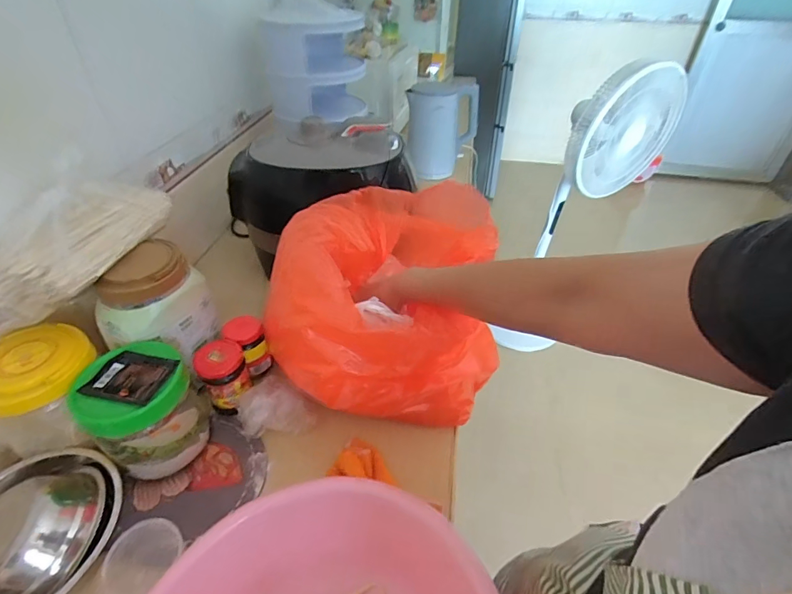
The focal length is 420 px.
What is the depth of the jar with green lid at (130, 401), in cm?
53.3
